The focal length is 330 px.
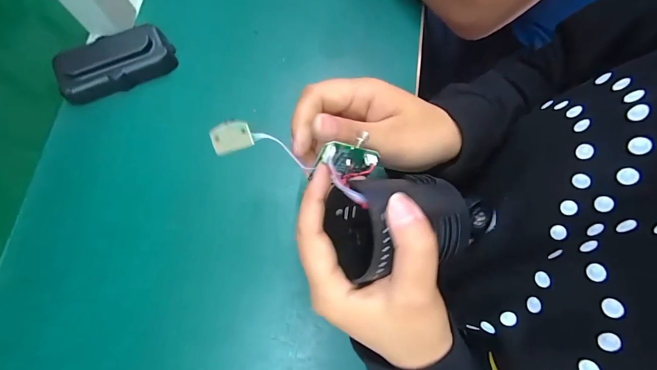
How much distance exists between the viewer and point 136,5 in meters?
0.356

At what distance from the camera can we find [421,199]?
0.184 m

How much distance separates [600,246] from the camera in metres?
0.166

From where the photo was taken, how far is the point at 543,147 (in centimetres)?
21.0

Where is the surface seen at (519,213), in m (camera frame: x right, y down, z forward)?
(0.126, 0.019, 0.217)

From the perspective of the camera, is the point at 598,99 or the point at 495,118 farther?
the point at 495,118

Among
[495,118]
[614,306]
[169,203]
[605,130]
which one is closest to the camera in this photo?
[614,306]

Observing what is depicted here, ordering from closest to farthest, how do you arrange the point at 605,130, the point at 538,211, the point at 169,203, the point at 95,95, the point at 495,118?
the point at 605,130
the point at 538,211
the point at 495,118
the point at 95,95
the point at 169,203

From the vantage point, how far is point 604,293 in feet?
0.514

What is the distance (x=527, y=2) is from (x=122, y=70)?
0.387m

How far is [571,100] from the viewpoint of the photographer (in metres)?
0.216

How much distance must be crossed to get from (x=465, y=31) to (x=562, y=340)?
1.012 ft

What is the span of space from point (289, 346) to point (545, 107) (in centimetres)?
27.2

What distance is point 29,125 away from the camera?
756 mm

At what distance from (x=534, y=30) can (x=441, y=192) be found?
1.494 feet

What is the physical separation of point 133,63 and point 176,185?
0.184m

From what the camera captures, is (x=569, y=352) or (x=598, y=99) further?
(x=598, y=99)

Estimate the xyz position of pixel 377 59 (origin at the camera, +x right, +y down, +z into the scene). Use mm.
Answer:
(66, -168, 439)

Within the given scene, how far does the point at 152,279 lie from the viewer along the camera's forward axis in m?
0.417

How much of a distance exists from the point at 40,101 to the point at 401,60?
838 mm

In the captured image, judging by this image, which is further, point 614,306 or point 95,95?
point 95,95

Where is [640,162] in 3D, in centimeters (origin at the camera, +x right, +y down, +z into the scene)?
(15.9, -1.2, 16.8)

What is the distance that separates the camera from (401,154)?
209 millimetres
